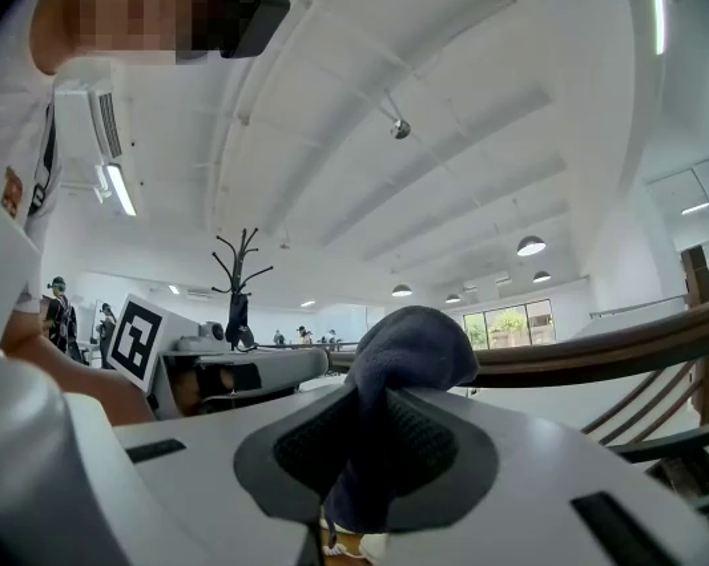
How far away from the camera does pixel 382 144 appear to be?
10.122 feet

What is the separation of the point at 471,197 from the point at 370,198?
236.0 centimetres

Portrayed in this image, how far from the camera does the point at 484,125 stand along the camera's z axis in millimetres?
2517

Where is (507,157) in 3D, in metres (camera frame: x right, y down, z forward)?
(2.953, -2.492, 2.949)

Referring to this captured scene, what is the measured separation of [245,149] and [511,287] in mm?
8470

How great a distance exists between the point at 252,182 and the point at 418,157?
3240mm

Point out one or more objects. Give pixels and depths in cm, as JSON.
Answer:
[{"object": "dark blue cloth", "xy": [405, 340], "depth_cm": 10.8}]

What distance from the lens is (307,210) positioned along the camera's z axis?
4.565 m

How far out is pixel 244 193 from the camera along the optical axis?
373.8 centimetres

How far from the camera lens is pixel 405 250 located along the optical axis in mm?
6036

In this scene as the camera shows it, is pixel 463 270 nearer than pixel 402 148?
No

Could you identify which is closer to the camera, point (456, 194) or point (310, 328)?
point (456, 194)

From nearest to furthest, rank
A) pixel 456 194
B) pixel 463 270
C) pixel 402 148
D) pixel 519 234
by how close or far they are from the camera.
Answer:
1. pixel 402 148
2. pixel 456 194
3. pixel 519 234
4. pixel 463 270

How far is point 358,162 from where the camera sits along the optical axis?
11.322 ft

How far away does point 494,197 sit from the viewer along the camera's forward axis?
3.888m

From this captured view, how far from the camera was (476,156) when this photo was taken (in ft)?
10.110

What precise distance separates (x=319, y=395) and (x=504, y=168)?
16.468ft

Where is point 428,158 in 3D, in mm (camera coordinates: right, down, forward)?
(1400, -2402, 3362)
